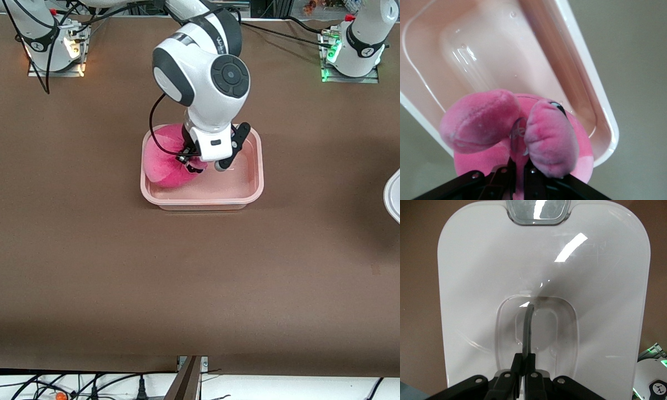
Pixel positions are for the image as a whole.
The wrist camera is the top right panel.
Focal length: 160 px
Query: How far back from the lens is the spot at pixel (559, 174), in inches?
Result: 4.2 in.
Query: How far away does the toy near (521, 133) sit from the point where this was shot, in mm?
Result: 119 mm.
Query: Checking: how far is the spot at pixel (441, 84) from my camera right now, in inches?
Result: 10.9 in.
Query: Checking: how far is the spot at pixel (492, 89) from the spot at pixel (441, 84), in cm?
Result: 9.7 cm.
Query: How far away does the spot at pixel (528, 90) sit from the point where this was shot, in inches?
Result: 13.7 in.
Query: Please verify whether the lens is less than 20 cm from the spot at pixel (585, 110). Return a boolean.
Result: False
